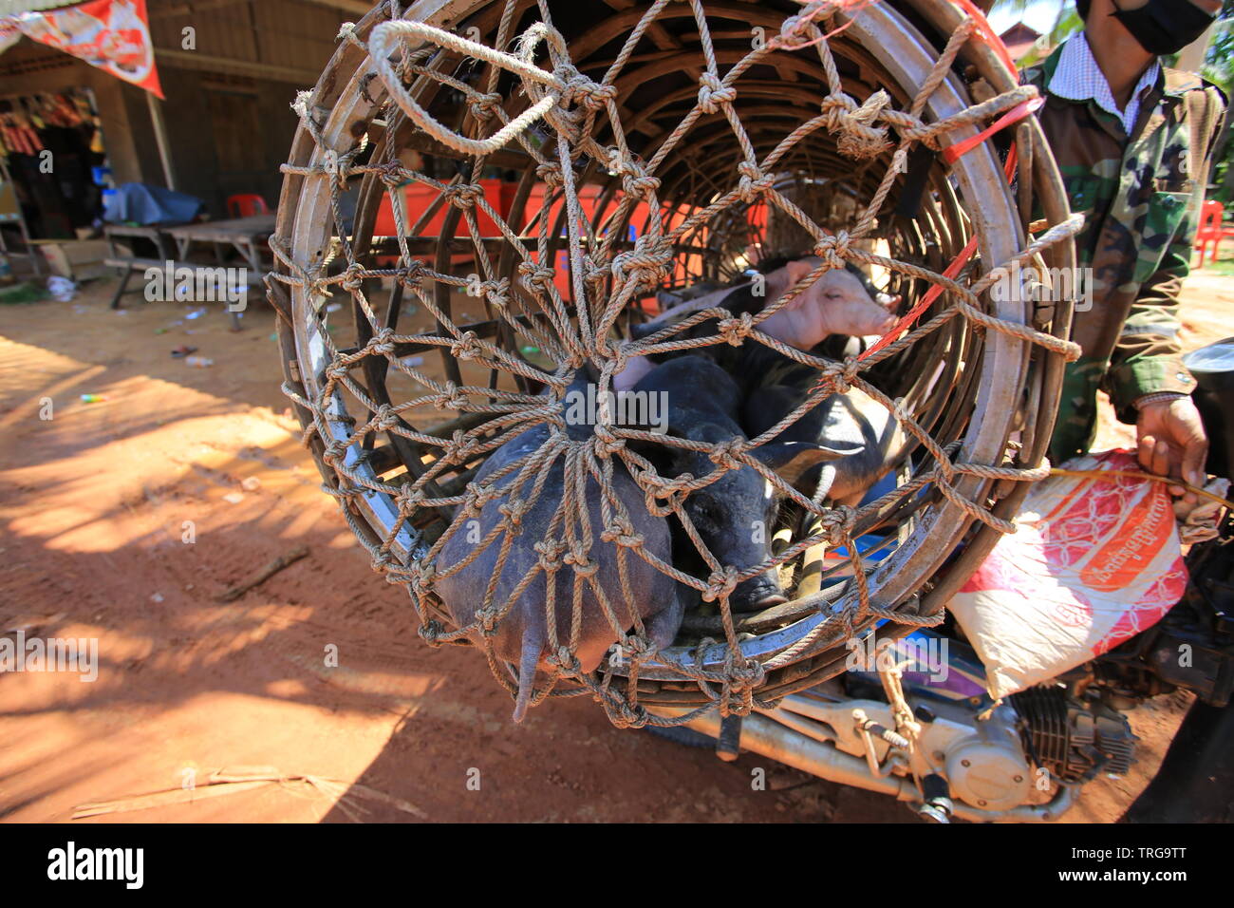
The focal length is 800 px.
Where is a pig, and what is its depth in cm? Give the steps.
Pixel: (523, 558)
Edges: (455, 533), (682, 616)
Apparent size = sqrt((682 - 455)**2 + (616 - 533)**2) = 242 px
Physical size ~ 27.9 cm
Depth = focal length * physical size / apparent size = 800 * 27.9 / 242 = 92.2 cm
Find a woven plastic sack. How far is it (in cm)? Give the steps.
Pixel: (1074, 575)
Edges: (985, 664), (1163, 483)
Apparent size = sqrt((1163 - 985)**2 + (664 - 483)**2) = 254 px
Physical size ~ 34.9 cm
Depth = focal length * physical size / apparent size = 800 * 34.9 / 254 = 109.9 cm
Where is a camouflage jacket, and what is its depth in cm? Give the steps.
Pixel: (1127, 241)
Edges: (1086, 448), (1164, 70)
Apparent size = sqrt((1164 - 1086)**2 + (448 - 70)**2) = 386 px
Physical size ~ 56.8 cm
Depth = focal length * physical size / apparent size = 800 * 56.8 / 386 = 117.7 cm
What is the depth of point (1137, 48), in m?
1.14
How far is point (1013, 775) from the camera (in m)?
1.25
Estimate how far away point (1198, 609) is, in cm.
119.8
